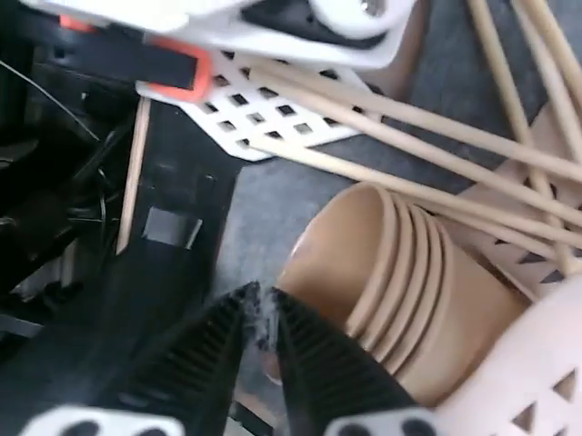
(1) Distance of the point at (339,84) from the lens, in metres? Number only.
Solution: 0.147
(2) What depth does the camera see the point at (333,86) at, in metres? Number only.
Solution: 0.146
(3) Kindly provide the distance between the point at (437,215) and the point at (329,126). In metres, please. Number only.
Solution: 0.062
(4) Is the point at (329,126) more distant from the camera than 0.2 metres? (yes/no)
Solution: No
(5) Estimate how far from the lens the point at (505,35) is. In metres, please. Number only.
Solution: 0.156
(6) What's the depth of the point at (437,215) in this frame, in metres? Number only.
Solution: 0.177
